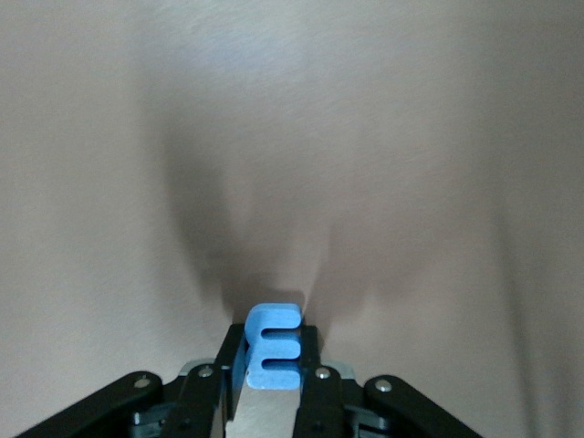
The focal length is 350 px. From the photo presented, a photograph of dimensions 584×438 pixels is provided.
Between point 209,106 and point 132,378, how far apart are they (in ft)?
0.34

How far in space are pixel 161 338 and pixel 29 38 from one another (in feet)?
0.45

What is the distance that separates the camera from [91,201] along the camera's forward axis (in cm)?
15.0

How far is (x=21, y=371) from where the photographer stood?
162 millimetres

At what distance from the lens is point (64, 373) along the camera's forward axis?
0.529ft

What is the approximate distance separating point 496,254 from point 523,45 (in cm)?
8.3

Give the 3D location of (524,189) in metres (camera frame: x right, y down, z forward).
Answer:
(0.093, -0.014, 0.143)

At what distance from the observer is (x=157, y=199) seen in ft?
0.49

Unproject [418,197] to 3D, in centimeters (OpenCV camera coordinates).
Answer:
(5.1, -1.0, 14.5)

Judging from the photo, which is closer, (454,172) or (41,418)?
(454,172)

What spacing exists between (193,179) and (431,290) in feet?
0.36

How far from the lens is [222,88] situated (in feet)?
0.47

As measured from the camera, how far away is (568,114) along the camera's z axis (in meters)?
0.14

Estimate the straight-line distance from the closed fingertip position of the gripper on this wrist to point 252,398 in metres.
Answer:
0.02

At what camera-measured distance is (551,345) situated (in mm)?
151

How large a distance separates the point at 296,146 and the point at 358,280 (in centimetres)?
6.2

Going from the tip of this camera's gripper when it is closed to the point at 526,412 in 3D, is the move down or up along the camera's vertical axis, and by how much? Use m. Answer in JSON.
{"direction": "down", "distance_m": 0.022}

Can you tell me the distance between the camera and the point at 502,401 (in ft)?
0.51

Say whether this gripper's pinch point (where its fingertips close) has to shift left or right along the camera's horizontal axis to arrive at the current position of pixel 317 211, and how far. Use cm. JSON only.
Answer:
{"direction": "right", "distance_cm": 2.0}

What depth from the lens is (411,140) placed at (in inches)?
5.60

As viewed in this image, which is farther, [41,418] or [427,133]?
[41,418]

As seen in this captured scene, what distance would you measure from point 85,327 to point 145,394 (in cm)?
7.3

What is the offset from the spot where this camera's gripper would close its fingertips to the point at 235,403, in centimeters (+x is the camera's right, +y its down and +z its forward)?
(-1.3, 0.8, -2.7)

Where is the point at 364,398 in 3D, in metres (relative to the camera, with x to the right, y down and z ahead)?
(0.022, 0.055, 0.110)
